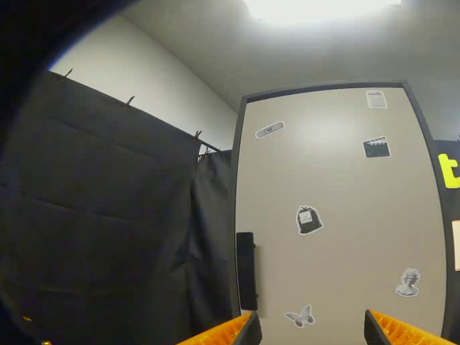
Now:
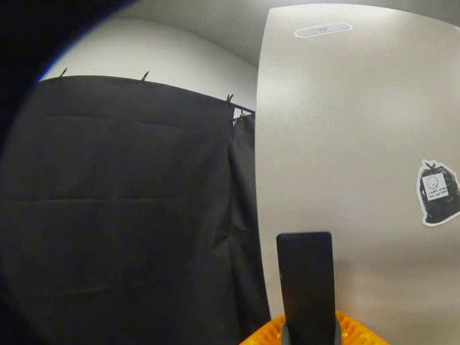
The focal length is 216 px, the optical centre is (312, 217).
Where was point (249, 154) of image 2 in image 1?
[207, 188]
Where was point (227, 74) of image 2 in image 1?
[200, 109]
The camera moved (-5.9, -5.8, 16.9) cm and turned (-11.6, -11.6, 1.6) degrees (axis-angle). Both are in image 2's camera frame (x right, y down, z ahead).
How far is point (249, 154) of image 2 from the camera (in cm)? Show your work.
Same point in image 1: (207, 188)
Lens distortion: too large to triangulate
Depth by eye ~ 61.0 cm
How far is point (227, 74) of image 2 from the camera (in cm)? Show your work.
Same point in image 1: (200, 109)
Lens distortion: too large to triangulate
Depth by eye ~ 164.9 cm
